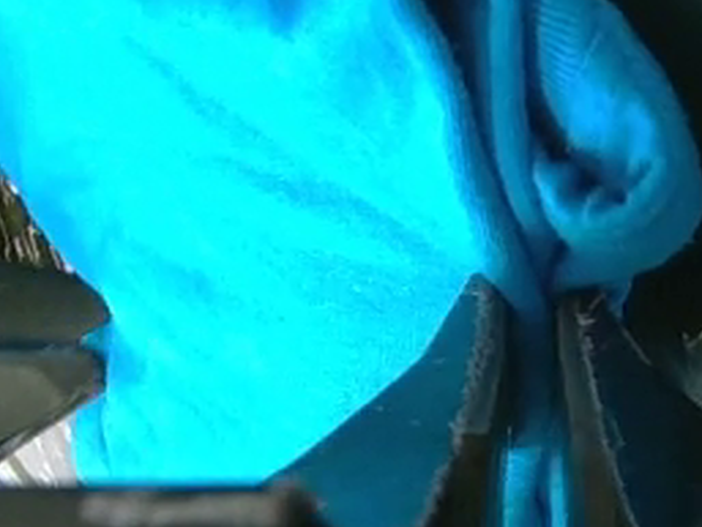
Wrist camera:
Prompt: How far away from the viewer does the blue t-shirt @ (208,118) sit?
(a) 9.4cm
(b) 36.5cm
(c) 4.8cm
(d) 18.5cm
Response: d

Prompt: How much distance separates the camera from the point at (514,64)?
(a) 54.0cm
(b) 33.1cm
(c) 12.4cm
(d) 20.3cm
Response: c

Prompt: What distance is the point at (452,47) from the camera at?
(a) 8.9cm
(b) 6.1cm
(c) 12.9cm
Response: c

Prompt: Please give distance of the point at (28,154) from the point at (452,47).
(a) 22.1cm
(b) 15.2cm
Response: b

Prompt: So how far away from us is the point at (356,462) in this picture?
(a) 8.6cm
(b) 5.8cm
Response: a

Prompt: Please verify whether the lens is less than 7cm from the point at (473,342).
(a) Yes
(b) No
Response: b

